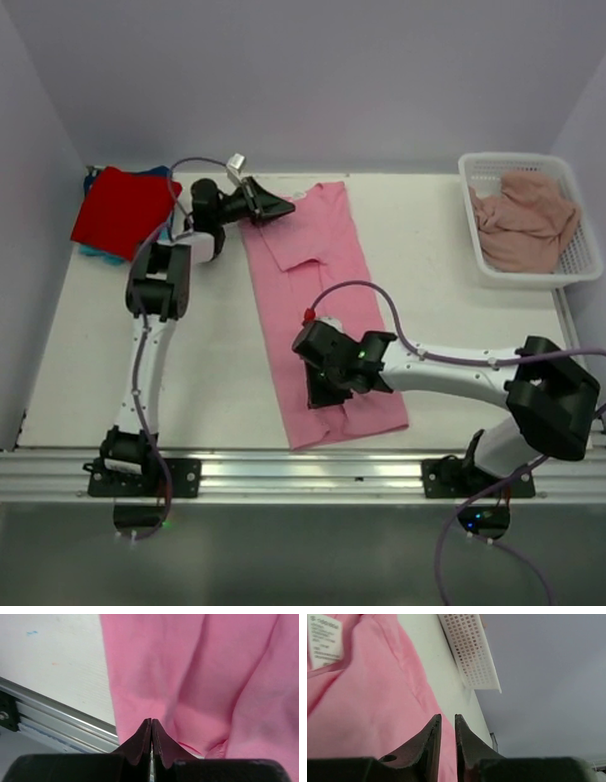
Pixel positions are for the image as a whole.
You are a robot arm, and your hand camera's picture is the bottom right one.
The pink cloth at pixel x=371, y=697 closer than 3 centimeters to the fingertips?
no
